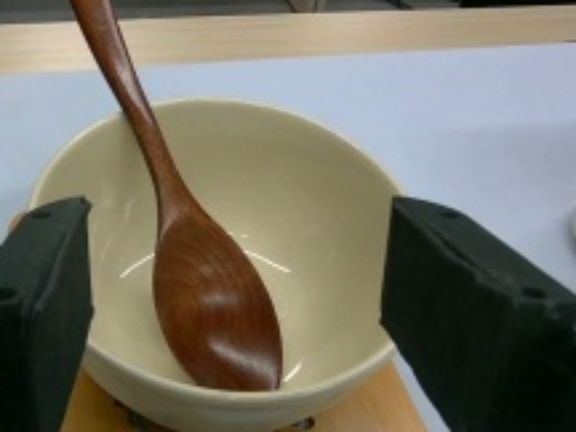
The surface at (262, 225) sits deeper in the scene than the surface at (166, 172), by 38 mm.
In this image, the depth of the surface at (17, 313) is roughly 65 mm.
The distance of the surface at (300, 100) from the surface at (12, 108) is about 166 mm.
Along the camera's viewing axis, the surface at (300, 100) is 349 mm out.
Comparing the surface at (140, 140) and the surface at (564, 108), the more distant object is the surface at (564, 108).
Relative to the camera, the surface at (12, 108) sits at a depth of 297 mm.
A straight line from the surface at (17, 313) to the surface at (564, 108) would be 396 mm long.
